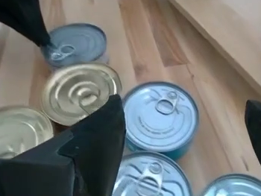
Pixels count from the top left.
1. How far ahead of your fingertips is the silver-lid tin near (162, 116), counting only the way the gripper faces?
approximately 12.8 centimeters
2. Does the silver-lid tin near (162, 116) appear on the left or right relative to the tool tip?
left
